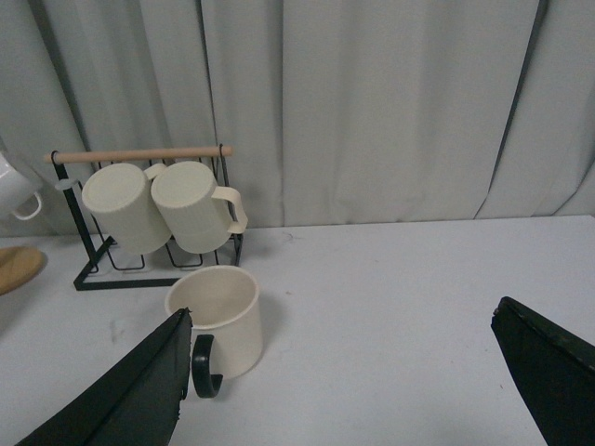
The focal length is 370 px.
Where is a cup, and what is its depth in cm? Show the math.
Location: (219, 295)
Edges: (201, 269), (240, 374)
Apparent size = √((240 - 201)² + (374 - 269)²) = 112 px
True size ≈ 12.0 cm
Distance = focal length · true size / apparent size = 370 · 12.0 / 112 = 39.6 cm
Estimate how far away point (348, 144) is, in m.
0.56
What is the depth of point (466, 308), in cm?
47.3
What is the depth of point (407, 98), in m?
0.52
